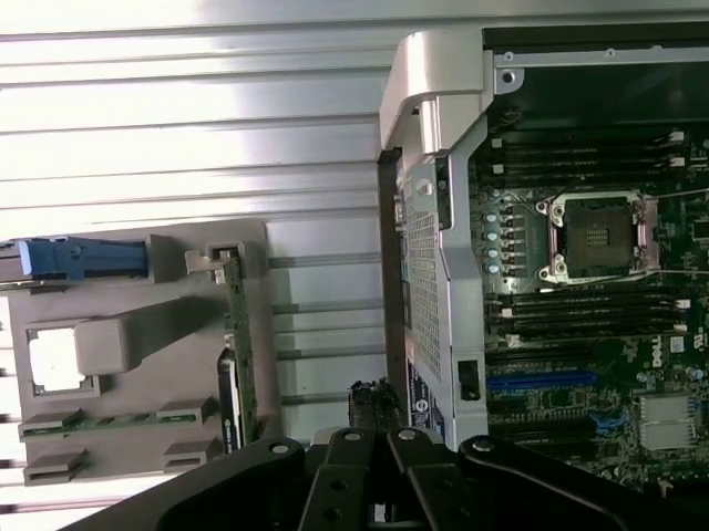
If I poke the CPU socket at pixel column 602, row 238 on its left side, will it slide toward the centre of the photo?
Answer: no
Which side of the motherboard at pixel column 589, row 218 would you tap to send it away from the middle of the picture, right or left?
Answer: left
